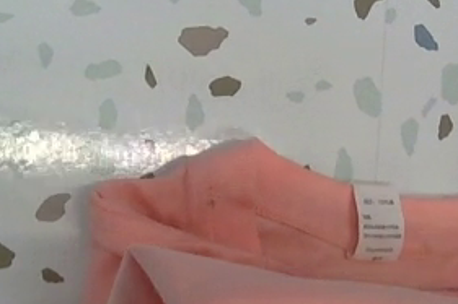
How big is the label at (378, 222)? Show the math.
Real span ≈ 3.4 cm
Edge pixels: (377, 182), (379, 258)
Span in pixels = √((379 − 377)² + (258 − 182)²) = 76 px
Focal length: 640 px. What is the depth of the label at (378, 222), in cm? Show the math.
Distance from the camera = focal length × real span ÷ span in pixels = 640 × 3.4 ÷ 76 = 28.6 cm
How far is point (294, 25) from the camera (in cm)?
26.6
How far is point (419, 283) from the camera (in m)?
0.30
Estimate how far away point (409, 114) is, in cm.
29.4
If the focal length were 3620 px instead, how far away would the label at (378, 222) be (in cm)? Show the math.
Distance from the camera = focal length × real span ÷ span in pixels = 3620 × 3.4 ÷ 76 = 161.9 cm
